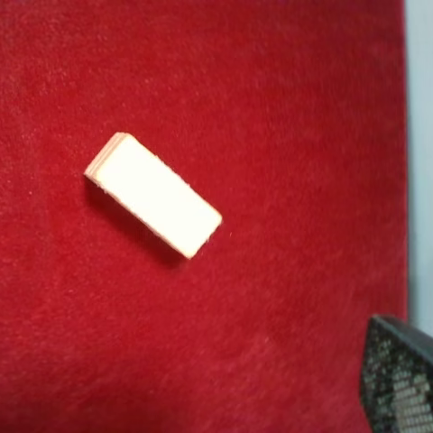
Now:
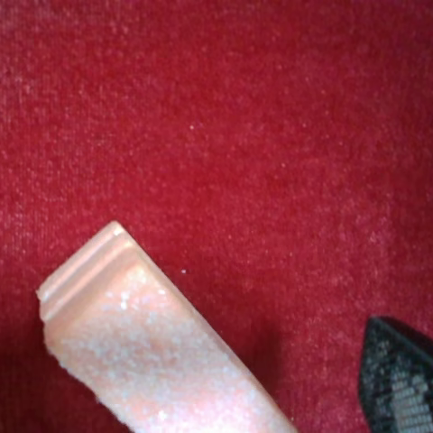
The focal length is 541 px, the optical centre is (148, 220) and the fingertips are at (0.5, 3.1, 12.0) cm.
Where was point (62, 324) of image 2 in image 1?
[96, 170]
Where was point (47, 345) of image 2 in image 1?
[91, 180]
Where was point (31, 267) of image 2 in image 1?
[79, 162]
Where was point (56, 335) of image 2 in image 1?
[94, 175]
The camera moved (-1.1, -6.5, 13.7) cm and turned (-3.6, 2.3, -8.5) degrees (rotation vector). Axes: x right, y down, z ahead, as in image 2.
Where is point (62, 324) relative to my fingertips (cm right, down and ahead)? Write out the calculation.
Same point in image 1: (96, 170)
Lens distortion: small
Without the rotation = (96, 170) rotated by (3.6, -2.3, 8.5) degrees = (84, 126)
Parallax in y = 126 − 324 = -198 px
Pixels from centre = 126 − 220 = -94 px
Depth = (focal length × move down − pixels from centre × move ahead) ÷ parallax = (541 × (-6.5) − (-94) × 13.7) ÷ (-198) = (-3516.5 − (-1287.8)) ÷ (-198) = -2228.7 ÷ (-198) = 11.3 cm
Right of the camera = (x − centre x) × depth ÷ focal length = (62 − 148) × 11.3 ÷ 541 = -1.8 cm
Down from the camera = (y − centre y) × depth ÷ focal length = (324 − 220) × 11.3 ÷ 541 = 2.2 cm
Offset = (right, down, depth) − fingertips = (-1.8, 2.2, 11.3) − (0.5, 3.1, 12.0) = (-2.3, -0.9, -0.7) cm
Between the fingers? maybe
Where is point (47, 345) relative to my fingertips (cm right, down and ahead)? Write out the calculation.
Same point in image 1: (91, 180)
Lens distortion: small
Without the rotation = (91, 180) rotated by (3.6, -2.3, 8.5) degrees = (78, 136)
Parallax in y = 136 − 345 = -209 px
Pixels from centre = 136 − 220 = -84 px
Depth = (focal length × move down − pixels from centre × move ahead) ÷ parallax = (541 × (-6.5) − (-84) × 13.7) ÷ (-209) = (-3516.5 − (-1150.8)) ÷ (-209) = -2365.7 ÷ (-209) = 11.3 cm
Right of the camera = (x − centre x) × depth ÷ focal length = (47 − 148) × 11.3 ÷ 541 = -2.1 cm
Down from the camera = (y − centre y) × depth ÷ focal length = (345 − 220) × 11.3 ÷ 541 = 2.6 cm
Offset = (right, down, depth) − fingertips = (-2.1, 2.6, 11.3) − (0.5, 3.1, 12.0) = (-2.6, -0.5, -0.7) cm
Between the fingers? maybe
